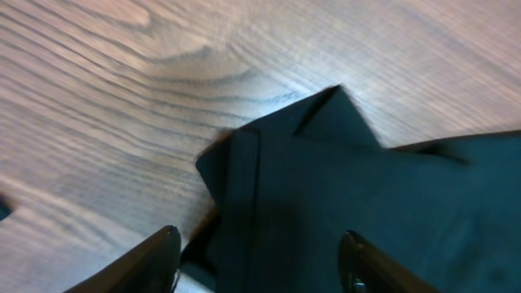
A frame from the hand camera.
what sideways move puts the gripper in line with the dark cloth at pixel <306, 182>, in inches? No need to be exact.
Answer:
1 inch to the right.
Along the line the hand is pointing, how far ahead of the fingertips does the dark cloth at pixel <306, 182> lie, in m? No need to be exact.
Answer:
0.07 metres from the fingertips.
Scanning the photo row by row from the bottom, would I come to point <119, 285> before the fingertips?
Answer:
Yes.
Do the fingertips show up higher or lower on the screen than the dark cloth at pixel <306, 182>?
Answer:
In the photo, the fingertips appear lower than the dark cloth at pixel <306, 182>.
